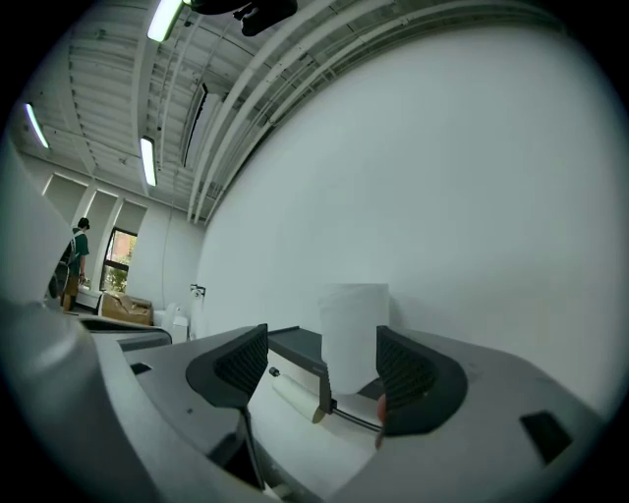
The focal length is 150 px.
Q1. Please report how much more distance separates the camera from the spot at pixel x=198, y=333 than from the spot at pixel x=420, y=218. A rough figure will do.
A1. 51 inches

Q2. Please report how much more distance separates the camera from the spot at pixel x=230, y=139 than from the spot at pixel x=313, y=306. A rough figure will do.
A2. 37 inches

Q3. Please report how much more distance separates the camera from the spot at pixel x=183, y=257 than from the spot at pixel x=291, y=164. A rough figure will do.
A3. 97 inches

